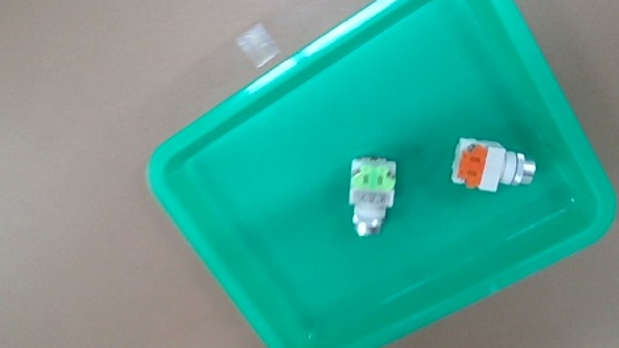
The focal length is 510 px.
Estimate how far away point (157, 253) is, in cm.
49.8
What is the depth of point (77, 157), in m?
0.478
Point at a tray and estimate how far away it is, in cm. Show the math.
Pixel: (209, 243)
Edge pixels: (224, 289), (554, 77)
Size in pixels = sqrt((554 - 224)**2 + (289 - 77)**2) = 392 px
Physical size ~ 32.7 cm
Depth = focal length * physical size / size in pixels = 510 * 32.7 / 392 = 42.5 cm
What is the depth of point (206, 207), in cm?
47.2
